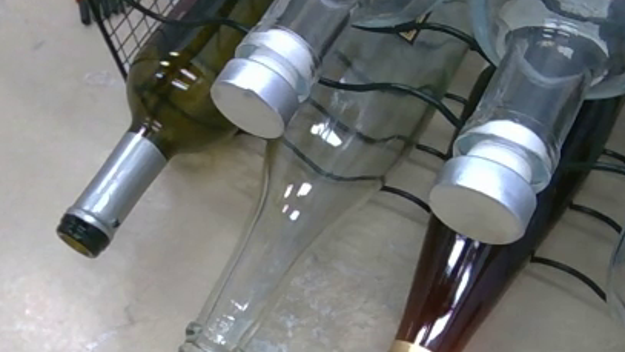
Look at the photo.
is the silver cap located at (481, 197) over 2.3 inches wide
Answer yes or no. no
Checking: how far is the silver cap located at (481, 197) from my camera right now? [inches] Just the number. 8.4
